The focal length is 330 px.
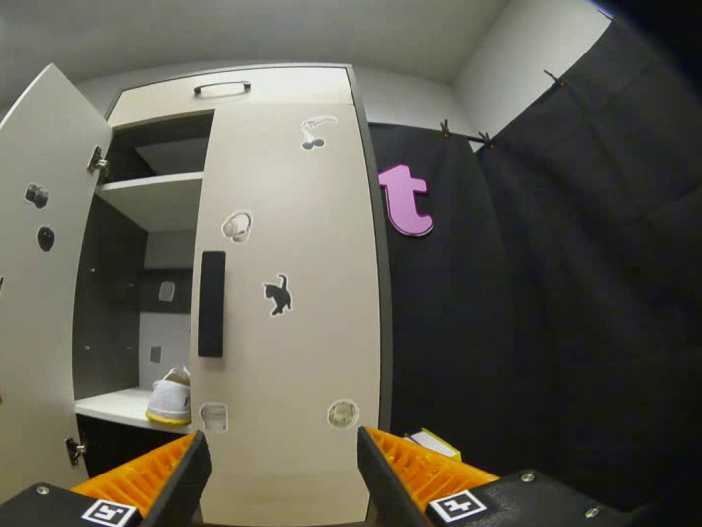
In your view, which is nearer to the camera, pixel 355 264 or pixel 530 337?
pixel 355 264

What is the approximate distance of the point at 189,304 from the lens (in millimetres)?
682

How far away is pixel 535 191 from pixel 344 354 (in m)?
0.932

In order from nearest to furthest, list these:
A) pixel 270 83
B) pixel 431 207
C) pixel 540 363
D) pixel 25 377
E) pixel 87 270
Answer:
pixel 25 377 < pixel 87 270 < pixel 270 83 < pixel 540 363 < pixel 431 207

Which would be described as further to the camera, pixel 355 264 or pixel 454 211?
pixel 454 211

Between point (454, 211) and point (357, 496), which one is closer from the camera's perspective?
point (357, 496)

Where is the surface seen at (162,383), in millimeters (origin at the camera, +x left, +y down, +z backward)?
(270, 203, -375)

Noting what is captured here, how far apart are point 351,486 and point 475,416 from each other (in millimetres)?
645

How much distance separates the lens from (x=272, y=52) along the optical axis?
1.668 metres

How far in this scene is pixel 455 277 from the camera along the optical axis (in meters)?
0.972

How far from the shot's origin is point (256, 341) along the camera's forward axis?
38.9 cm

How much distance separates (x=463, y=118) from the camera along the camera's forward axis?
1.879 metres

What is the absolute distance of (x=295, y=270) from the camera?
1.391 ft

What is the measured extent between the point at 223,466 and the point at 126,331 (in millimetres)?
449

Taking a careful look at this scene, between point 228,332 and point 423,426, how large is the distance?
2.388 feet

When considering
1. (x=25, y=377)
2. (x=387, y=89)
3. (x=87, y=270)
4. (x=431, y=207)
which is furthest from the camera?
(x=387, y=89)

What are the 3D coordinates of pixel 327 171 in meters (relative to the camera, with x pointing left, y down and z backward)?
(0.032, -0.162, -0.478)

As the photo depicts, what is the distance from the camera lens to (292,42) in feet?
5.234

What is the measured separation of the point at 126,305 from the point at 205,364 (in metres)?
0.385

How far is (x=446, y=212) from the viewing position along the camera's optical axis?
3.434 ft

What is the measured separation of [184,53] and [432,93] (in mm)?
1719

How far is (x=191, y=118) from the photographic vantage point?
0.516 meters

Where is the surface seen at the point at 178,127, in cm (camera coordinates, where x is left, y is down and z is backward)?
(33.7, -33.4, -53.5)
